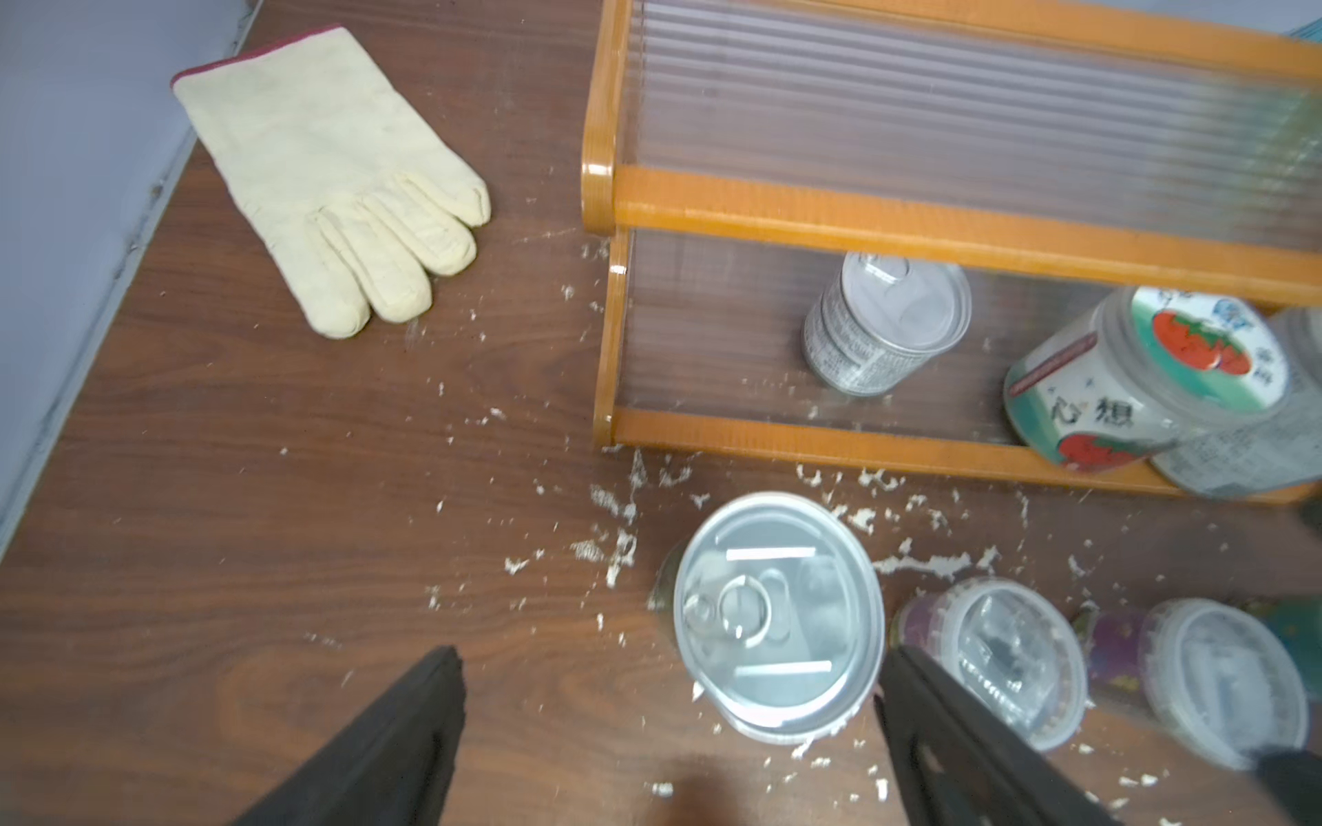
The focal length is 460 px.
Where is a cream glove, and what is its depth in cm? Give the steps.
Pixel: (351, 191)
Edges: (251, 224), (421, 119)
Size in the image = √((421 − 251)² + (224 − 119)²) = 200 px
Real size ≈ 13.6 cm
Depth = focal length × real size / size in the image = 460 × 13.6 / 200 = 31.3 cm
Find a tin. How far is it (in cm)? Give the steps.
Pixel: (778, 615)
Edges: (677, 644), (880, 591)
Size in the image = √((880 − 677)² + (644 − 591)²) = 210 px
Real size ≈ 7.6 cm
Depth = focal length × real size / size in the image = 460 × 7.6 / 210 = 16.6 cm
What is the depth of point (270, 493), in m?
0.27
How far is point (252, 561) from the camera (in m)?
0.26
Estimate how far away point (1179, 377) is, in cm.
22.2
